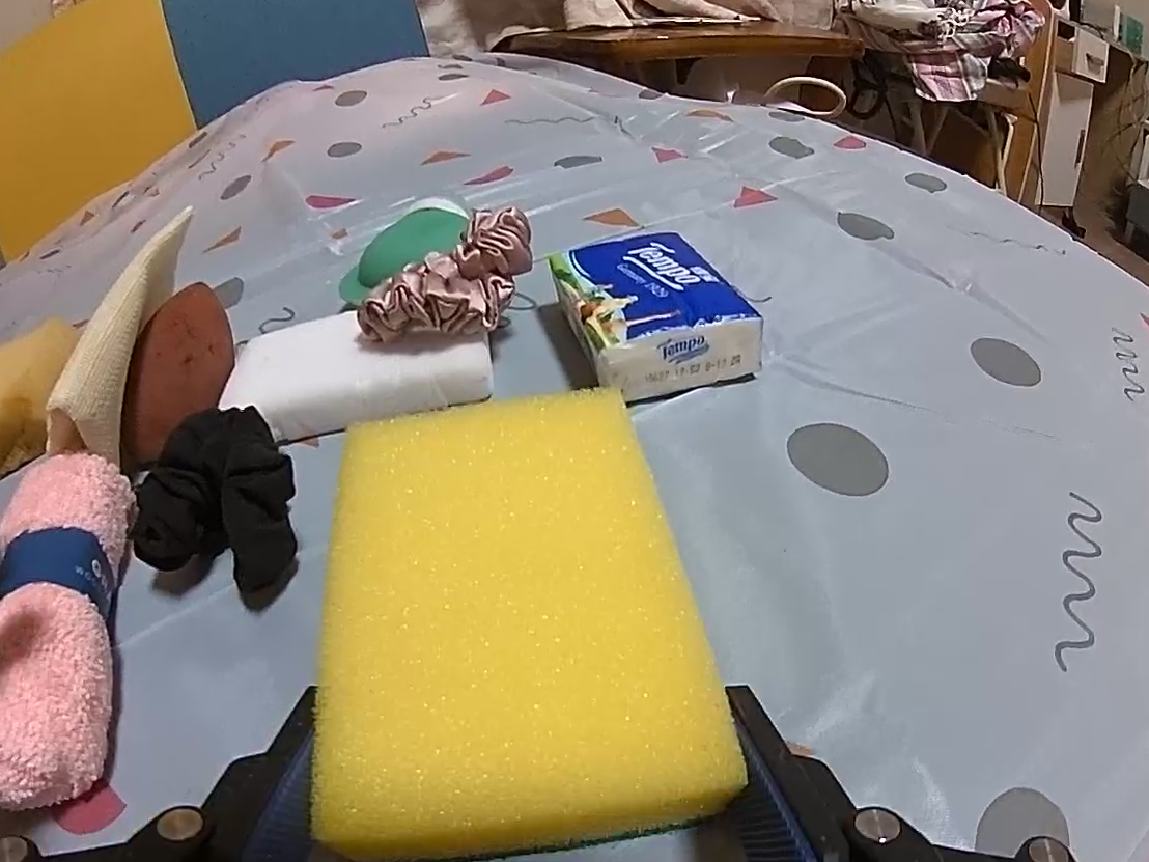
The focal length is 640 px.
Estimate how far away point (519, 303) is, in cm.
25.2
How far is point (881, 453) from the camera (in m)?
0.169
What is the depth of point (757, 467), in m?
0.172
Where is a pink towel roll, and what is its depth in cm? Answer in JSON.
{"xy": [37, 683], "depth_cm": 11.8}
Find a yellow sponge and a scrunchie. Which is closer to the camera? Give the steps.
Yellow sponge: at (521, 678), depth ≈ 10.3 cm
Scrunchie: at (221, 481), depth ≈ 15.2 cm
Comparison: 10.3 < 15.2
Closer: yellow sponge
